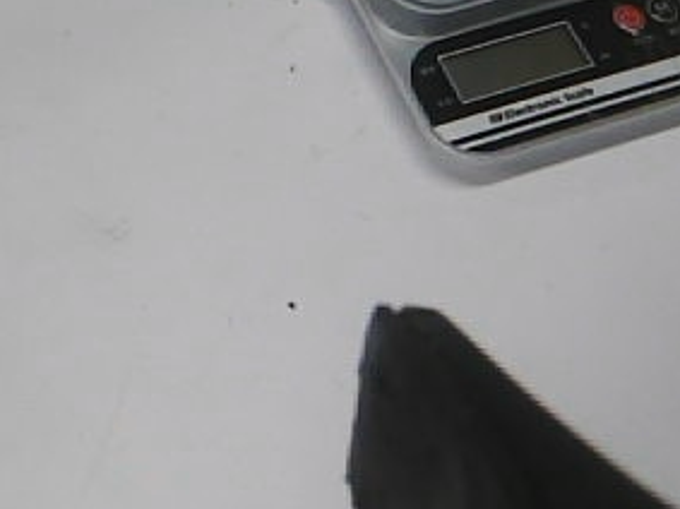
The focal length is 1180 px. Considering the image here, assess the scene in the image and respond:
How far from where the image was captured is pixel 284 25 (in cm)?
45.2

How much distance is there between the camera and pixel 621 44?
1.460 ft

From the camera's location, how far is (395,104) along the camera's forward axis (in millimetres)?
444

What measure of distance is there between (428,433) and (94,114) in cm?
33.5

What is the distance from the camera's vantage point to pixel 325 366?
0.396 m

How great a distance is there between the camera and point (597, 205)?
439 millimetres

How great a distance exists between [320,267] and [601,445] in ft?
0.343

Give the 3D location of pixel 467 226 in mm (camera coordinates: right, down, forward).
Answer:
(44, -10, 427)

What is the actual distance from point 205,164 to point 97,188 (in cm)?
4.0

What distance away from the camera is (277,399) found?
389 millimetres

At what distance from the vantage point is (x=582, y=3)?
1.477 feet

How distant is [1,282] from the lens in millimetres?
389

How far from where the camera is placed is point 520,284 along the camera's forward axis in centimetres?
42.0

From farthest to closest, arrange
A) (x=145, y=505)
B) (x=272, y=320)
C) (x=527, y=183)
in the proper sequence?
(x=527, y=183) → (x=272, y=320) → (x=145, y=505)

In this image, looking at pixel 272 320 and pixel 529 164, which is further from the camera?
pixel 529 164

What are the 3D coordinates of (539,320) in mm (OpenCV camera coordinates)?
(66, 21, 415)

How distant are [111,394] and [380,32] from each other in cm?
16.3

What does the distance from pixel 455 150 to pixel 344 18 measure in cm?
8.0

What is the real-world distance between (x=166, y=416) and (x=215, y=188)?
0.084 meters

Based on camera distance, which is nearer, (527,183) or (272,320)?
(272,320)

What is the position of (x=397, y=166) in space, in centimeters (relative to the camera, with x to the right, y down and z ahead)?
(2.1, -3.2, 43.3)

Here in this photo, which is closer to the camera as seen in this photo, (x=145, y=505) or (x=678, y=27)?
(x=145, y=505)

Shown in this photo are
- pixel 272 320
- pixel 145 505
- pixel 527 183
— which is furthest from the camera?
pixel 527 183
